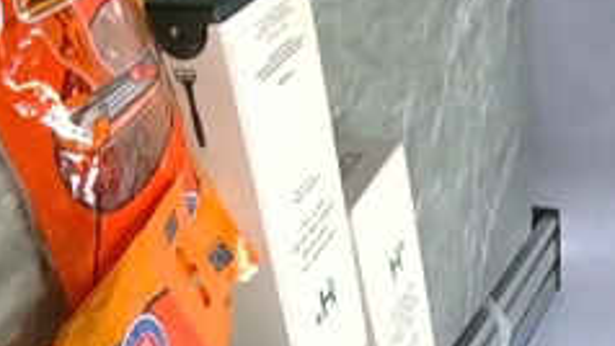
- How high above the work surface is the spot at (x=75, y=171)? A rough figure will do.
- It's 21 millimeters up.
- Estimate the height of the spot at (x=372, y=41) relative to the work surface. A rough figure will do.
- It's 0 millimeters up.
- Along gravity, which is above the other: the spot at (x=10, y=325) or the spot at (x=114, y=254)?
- It's the spot at (x=114, y=254).
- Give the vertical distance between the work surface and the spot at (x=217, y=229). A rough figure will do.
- Its height is 21 millimeters.
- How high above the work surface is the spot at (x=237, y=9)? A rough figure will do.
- It's 32 millimeters up.
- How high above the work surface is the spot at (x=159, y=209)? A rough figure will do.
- It's 29 millimeters up.
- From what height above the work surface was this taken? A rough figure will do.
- The camera is at 199 millimeters.
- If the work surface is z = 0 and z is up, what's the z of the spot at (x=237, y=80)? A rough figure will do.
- Its height is 33 millimeters.
